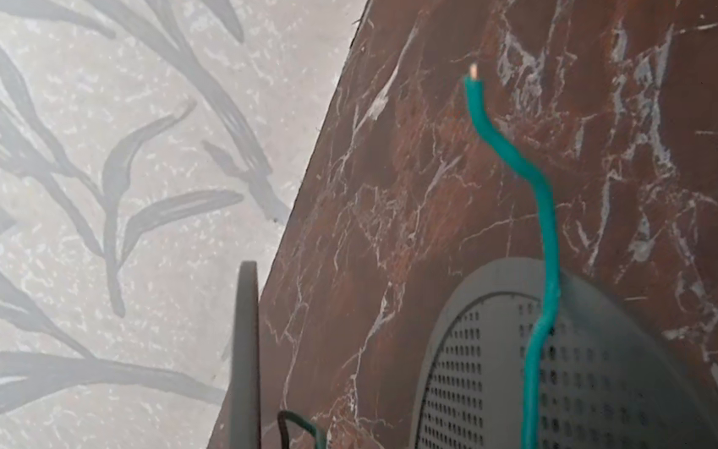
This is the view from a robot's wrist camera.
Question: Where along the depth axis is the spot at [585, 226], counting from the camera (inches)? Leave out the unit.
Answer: 9.7

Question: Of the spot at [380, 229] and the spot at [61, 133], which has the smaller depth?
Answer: spot at [380, 229]

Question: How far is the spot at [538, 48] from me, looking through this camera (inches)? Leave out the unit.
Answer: 12.1

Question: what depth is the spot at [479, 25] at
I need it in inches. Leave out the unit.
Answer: 14.2

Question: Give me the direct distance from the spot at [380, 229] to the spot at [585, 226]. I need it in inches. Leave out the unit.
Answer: 6.2

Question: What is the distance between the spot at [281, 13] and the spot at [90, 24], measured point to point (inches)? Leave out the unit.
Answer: 6.8

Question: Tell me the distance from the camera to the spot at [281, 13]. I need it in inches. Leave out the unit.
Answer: 21.5

